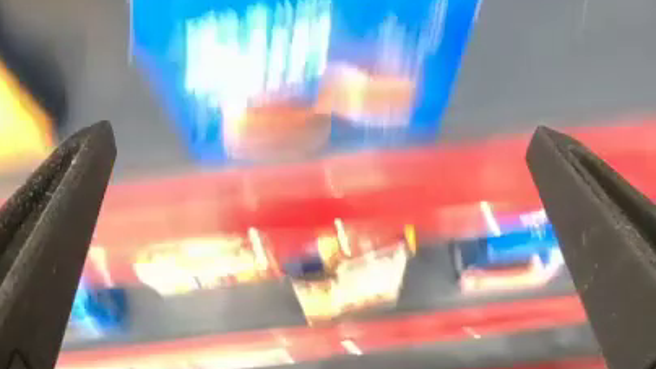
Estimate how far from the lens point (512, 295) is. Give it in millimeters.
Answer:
628 millimeters.
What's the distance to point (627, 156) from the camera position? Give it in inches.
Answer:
10.2 inches.
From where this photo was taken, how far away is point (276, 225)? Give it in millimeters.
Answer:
267 millimeters.
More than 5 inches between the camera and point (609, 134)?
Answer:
Yes.
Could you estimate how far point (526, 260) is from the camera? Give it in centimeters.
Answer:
56.6 centimeters.
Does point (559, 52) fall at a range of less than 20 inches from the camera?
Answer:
Yes.
